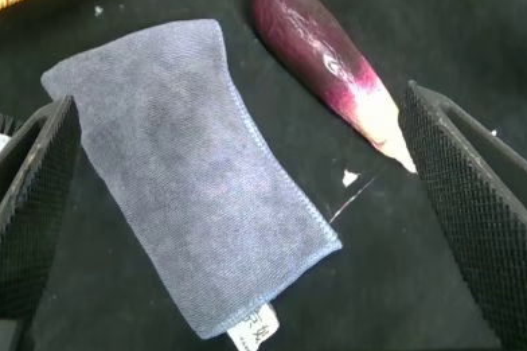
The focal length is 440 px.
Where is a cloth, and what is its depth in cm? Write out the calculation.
Location: (186, 188)
Endpoints: (120, 38), (276, 295)
Size in the image = sqrt((276 - 120)**2 + (295 - 38)**2) = 301 px
Real size ~ 16.7 cm
Distance = focal length * real size / size in the image = 440 * 16.7 / 301 = 24.4 cm
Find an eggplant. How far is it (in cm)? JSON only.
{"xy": [327, 67], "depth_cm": 28.8}
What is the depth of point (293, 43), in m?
0.291
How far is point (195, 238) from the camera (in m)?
0.231
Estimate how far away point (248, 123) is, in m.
0.284
